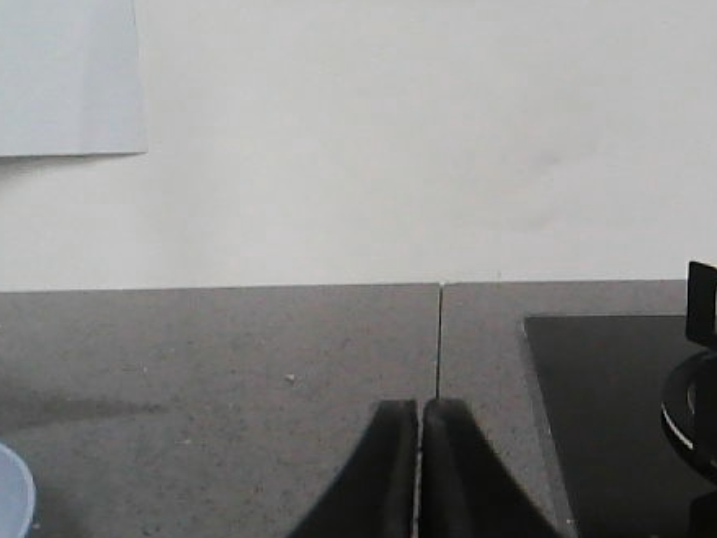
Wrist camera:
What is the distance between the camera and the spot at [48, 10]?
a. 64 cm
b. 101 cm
a
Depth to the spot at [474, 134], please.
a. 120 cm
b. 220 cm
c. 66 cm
c
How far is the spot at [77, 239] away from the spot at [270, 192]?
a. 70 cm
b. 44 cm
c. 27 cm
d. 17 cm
d
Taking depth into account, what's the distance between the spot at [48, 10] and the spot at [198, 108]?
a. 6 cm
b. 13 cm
b
